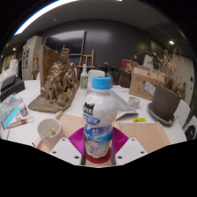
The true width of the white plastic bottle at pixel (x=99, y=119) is 1.8 in.
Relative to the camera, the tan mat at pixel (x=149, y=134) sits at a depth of 10.7 in.
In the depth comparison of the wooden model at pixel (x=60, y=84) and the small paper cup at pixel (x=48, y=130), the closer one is the small paper cup.
